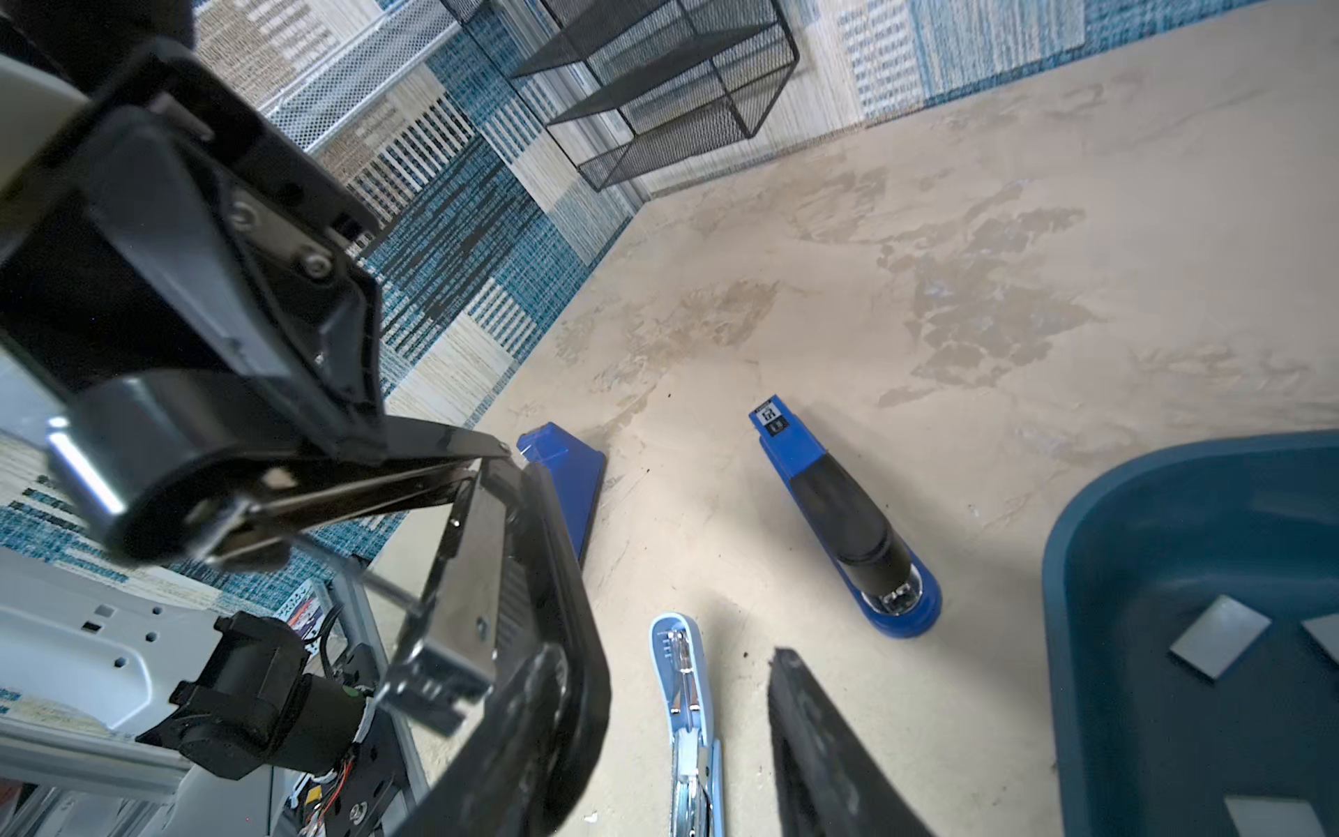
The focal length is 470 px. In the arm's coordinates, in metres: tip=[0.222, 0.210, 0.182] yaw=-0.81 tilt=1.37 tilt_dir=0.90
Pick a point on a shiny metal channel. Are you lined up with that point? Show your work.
Shiny metal channel: pixel (464, 552)
Where the gripper would land if lowered straight down: (896, 832)
Error right in the image: about -0.037 m
Error up in the image: about 0.027 m
Image right, in the arm's axes = (cos(yaw), sin(yaw)) = (cos(-0.81), sin(-0.81)) = (0.689, -0.724)
Image up, in the arm's axes = (-sin(yaw), cos(yaw)) = (0.724, 0.689)
Move = error right * image right + error up * image up = -0.037 * (0.689, -0.724) + 0.027 * (0.724, 0.689) = (-0.006, 0.045) m
Goal = tip + move = (0.222, 0.210) + (-0.006, 0.045) = (0.216, 0.255) m
Length of the move = sqrt((-0.006)^2 + 0.045^2) = 0.045 m
Lined up (within 0.02 m)? 0.045 >= 0.02, so no
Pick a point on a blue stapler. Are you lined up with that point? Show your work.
Blue stapler: pixel (848, 522)
Where the gripper would land if lowered straight down: (896, 832)
Error right in the image: about 0.030 m (as if seen from straight overhead; perspective puts the point's pixel left of the landing spot)
Error up in the image: about 0.090 m
Image right, in the arm's axes = (cos(yaw), sin(yaw)) = (cos(-0.81), sin(-0.81)) = (0.689, -0.724)
Image up, in the arm's axes = (-sin(yaw), cos(yaw)) = (0.724, 0.689)
Move = error right * image right + error up * image up = 0.030 * (0.689, -0.724) + 0.090 * (0.724, 0.689) = (0.086, 0.040) m
Goal = tip + move = (0.222, 0.210) + (0.086, 0.040) = (0.308, 0.250) m
Length of the move = sqrt(0.086^2 + 0.040^2) = 0.095 m
Lined up (within 0.02 m)? 0.095 >= 0.02, so no
